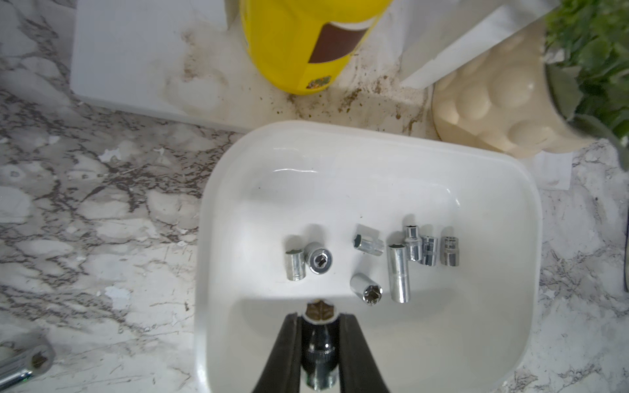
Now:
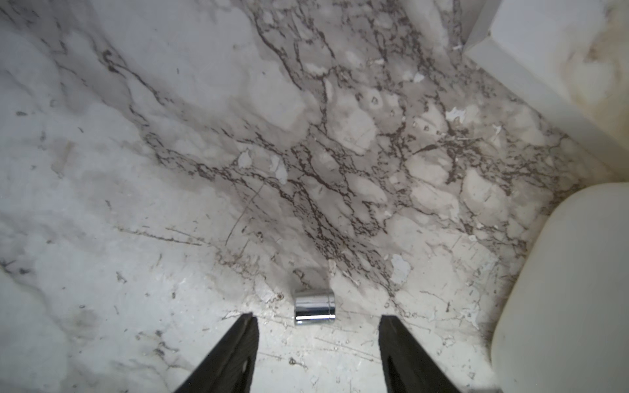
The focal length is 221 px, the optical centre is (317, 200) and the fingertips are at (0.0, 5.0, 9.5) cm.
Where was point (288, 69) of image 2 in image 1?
out of view
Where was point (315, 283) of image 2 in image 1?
[29, 345]
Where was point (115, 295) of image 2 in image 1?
out of view
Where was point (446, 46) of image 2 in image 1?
[70, 104]
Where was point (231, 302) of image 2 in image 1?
out of view
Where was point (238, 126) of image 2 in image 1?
out of view
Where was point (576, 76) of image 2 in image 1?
[182, 94]
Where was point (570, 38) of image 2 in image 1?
[160, 68]
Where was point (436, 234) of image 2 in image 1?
[142, 255]
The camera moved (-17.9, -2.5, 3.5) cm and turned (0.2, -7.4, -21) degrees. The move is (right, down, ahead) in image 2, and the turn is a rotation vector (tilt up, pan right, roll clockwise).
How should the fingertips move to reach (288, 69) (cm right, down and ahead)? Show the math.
In image 1: out of view, so can't triangulate
Depth ≈ 11.3 cm
Right of the camera ≈ -1.5 cm
Down from the camera ≈ -6.3 cm
Offset = (right, down, depth) − fingertips = (-1.5, -6.3, 11.3) − (0.0, 5.0, 9.5) = (-1.5, -11.3, 1.8) cm
Between the fingers? no
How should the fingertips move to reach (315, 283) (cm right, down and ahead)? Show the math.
In image 1: (29, 345)
Lens distortion: small
Without the rotation = (29, 345) rotated by (-0.2, 7.4, 21) degrees = (69, 233)
Shift in x = 69 − 315 = -246 px
Pixels from centre = 69 − 317 = -248 px
Depth = (focal length × move right − pixels from centre × move ahead) ÷ shift = (221 × (-17.9) − (-248) × 3.5) ÷ (-246) = (-3955.9 − (-868)) ÷ (-246) = -3087.9 ÷ (-246) = 12.6 cm
Right of the camera ≈ -0.1 cm
Down from the camera ≈ 4.5 cm
Offset = (right, down, depth) − fingertips = (-0.1, 4.5, 12.6) − (0.0, 5.0, 9.5) = (-0.1, -0.5, 3.1) cm
Between the fingers? no
